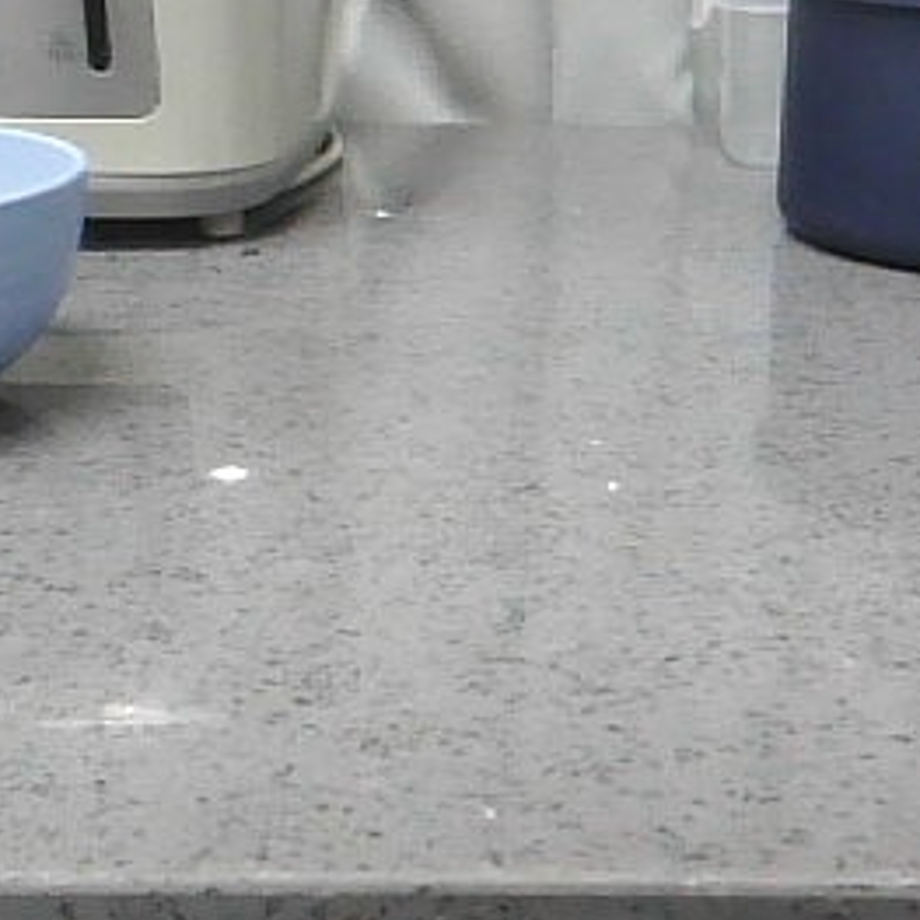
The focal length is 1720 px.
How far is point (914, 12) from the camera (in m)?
0.523
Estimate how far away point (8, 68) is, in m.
0.553
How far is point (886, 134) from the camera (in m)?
0.543
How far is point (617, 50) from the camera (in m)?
0.811
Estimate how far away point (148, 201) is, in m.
0.571
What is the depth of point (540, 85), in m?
0.859
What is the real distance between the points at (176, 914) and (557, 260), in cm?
64.9
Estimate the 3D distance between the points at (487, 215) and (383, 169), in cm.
6.9
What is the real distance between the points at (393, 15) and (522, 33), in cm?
7.4
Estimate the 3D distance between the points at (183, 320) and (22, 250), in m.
0.194
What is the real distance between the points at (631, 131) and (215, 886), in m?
0.648
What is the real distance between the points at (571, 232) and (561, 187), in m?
0.023
